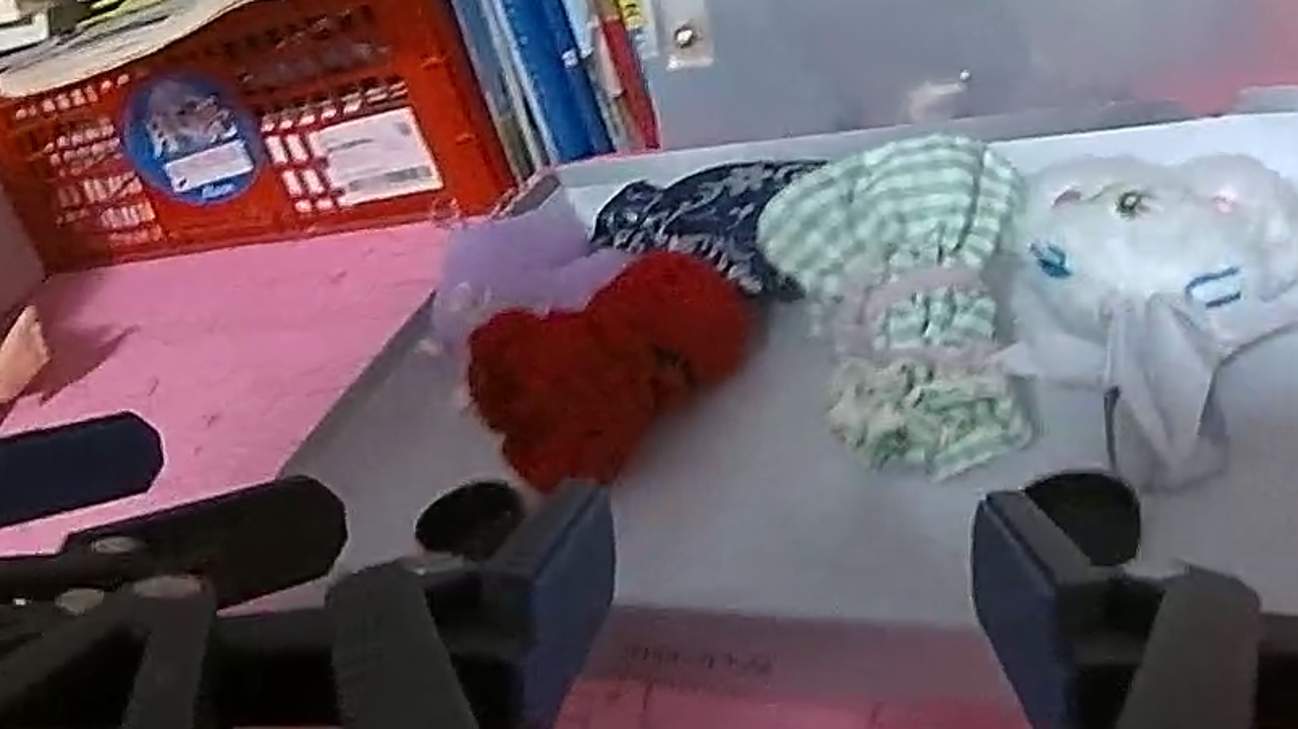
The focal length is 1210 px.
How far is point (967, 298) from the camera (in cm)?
31.9
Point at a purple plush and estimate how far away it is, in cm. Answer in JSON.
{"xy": [509, 272], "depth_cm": 39.4}
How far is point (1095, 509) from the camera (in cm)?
27.6
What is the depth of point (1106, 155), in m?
0.357
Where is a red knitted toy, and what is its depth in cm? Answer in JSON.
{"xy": [605, 361], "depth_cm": 33.4}
